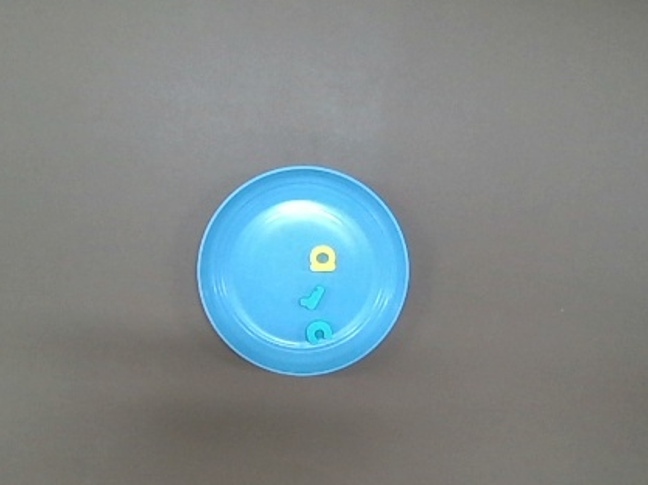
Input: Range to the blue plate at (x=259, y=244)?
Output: I'd estimate 574 mm.
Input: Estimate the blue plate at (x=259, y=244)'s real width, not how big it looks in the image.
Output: That'd be about 198 mm.
